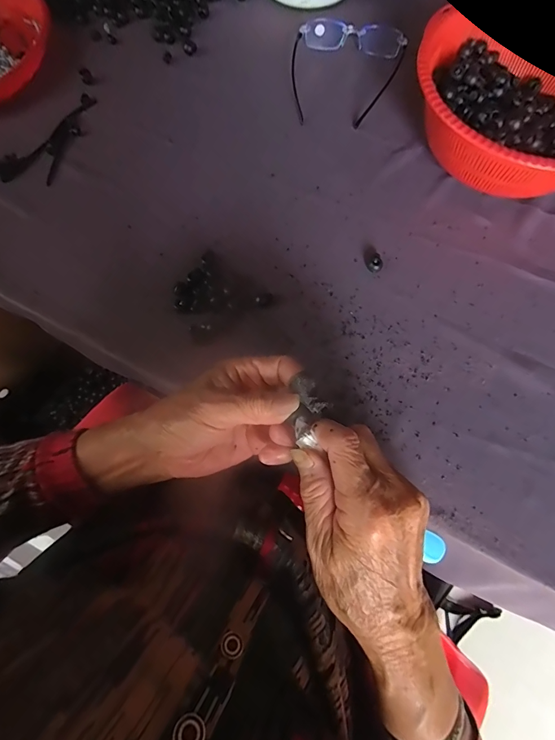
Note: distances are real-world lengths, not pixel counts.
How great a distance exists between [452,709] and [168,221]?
47.0cm

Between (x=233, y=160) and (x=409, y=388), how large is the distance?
32.7 centimetres

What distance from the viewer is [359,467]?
0.209 metres

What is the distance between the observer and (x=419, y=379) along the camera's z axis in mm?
361

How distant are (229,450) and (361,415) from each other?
140mm

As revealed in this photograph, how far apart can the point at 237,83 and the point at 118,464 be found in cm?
48.1

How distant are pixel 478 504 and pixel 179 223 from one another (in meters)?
0.407

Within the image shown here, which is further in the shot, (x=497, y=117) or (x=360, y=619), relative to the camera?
(x=497, y=117)

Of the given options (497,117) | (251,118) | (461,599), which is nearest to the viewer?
(497,117)

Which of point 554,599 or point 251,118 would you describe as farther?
point 251,118

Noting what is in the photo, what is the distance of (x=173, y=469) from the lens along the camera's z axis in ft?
0.852

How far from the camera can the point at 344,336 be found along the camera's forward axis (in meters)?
0.376

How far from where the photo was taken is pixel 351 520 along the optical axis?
0.201m

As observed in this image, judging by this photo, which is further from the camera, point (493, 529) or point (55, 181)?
point (55, 181)

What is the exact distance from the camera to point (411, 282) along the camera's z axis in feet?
1.282

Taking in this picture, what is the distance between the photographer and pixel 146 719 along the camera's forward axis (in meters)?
0.182

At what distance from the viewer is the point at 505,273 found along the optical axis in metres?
0.388

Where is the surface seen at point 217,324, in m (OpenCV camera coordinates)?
(-0.059, -0.045, 0.373)

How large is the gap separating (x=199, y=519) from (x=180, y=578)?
1.79 inches

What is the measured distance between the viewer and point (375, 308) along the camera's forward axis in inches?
15.11

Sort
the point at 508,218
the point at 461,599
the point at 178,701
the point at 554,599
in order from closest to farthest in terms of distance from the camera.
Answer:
the point at 178,701
the point at 554,599
the point at 508,218
the point at 461,599

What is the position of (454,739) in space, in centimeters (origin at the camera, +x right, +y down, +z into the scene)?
(10.3, 21.4, 21.8)

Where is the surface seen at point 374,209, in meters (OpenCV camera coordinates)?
(0.107, -0.177, 0.417)
